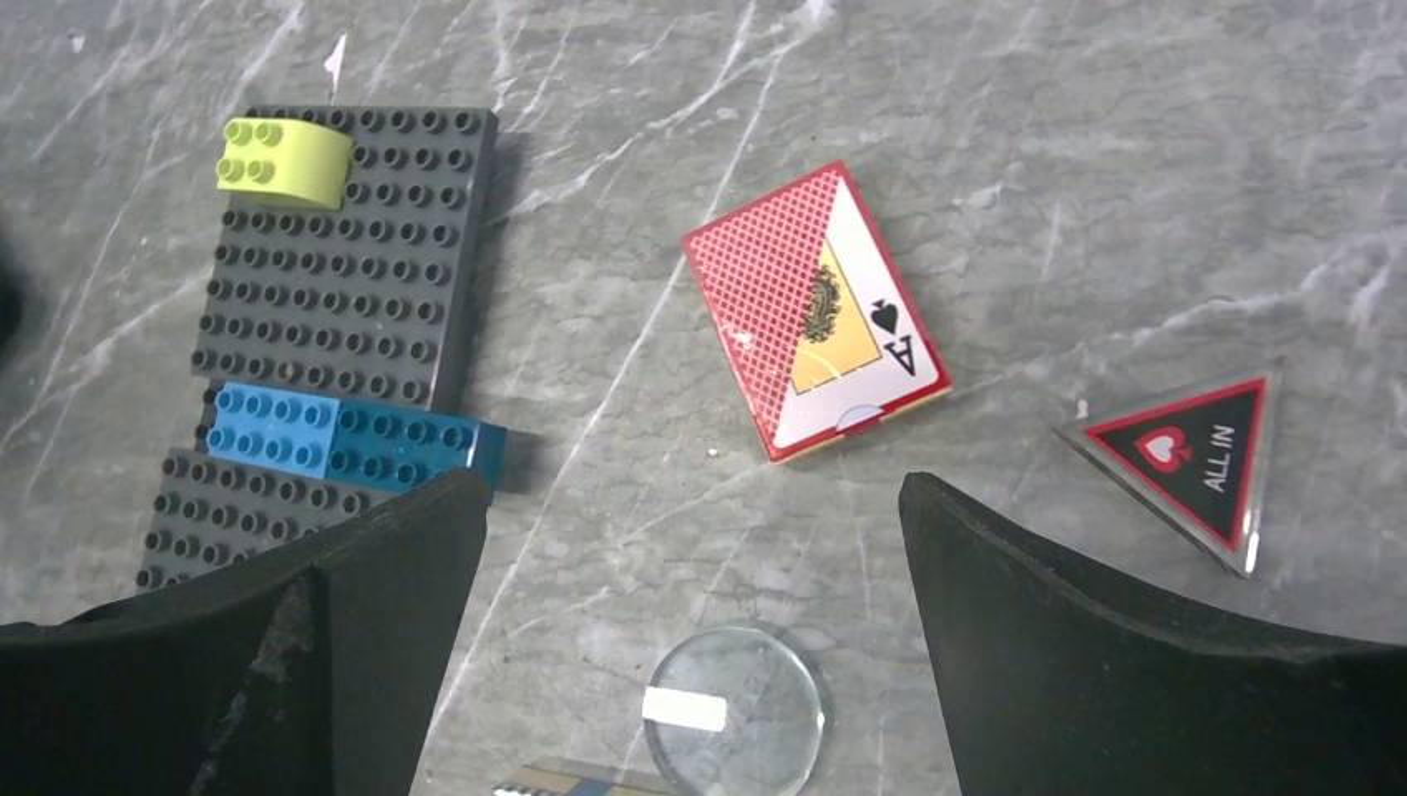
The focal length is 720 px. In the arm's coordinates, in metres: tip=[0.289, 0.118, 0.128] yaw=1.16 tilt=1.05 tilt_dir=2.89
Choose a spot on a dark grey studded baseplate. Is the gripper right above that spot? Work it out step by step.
Dark grey studded baseplate: at (339, 305)
Spot straight below the gripper: (789, 497)
Gap right in the image ≈ -0.184 m
Gap up in the image ≈ 0.078 m
Image right, in the arm's axes = (cos(yaw), sin(yaw)) = (cos(1.16), sin(1.16)) = (0.399, 0.917)
Image up, in the arm's axes = (-sin(yaw), cos(yaw)) = (-0.917, 0.399)
Move = gap right × image right + gap up × image up = -0.184 × (0.399, 0.917) + 0.078 × (-0.917, 0.399) = (-0.145, -0.138) m
Target = tip + move = (0.289, 0.118) + (-0.145, -0.138) = (0.144, -0.020) m
Length of the move = √((-0.145)² + (-0.138)²) = 0.200 m
Lined up (within 0.02 m)? 0.200 ≥ 0.02, so no
